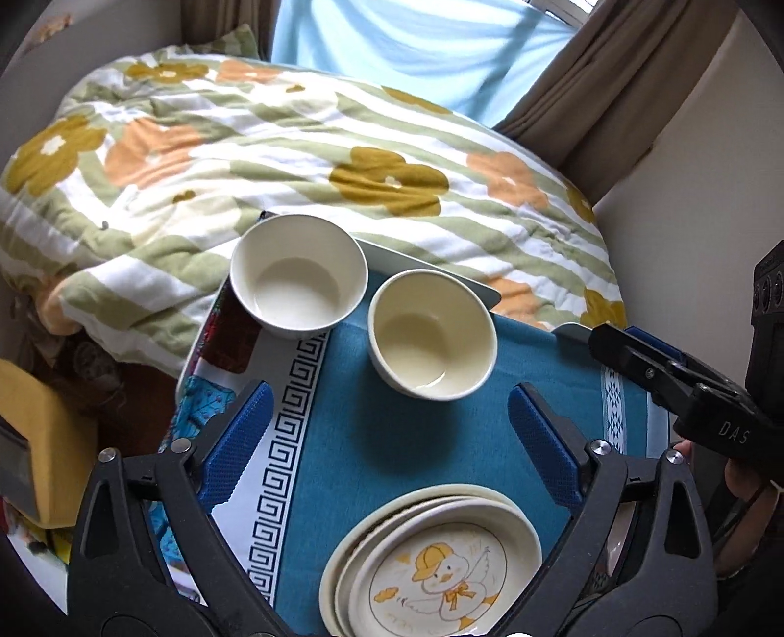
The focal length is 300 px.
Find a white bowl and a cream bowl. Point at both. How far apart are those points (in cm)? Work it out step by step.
White bowl: pixel (298, 276), depth ≈ 27.8 cm
Cream bowl: pixel (432, 335), depth ≈ 29.3 cm
Offset across the image ≈ 14.0 cm
Depth offset = 29.3 - 27.8 = 1.5 cm
Total distance = √(offset across the image² + depth offset²) = √(14.0² + 1.5²) = 14.1 cm
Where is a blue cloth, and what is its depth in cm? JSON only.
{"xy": [416, 446], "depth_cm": 24.4}
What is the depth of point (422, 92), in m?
1.100
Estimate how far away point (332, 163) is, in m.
0.625
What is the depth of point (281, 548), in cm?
16.6
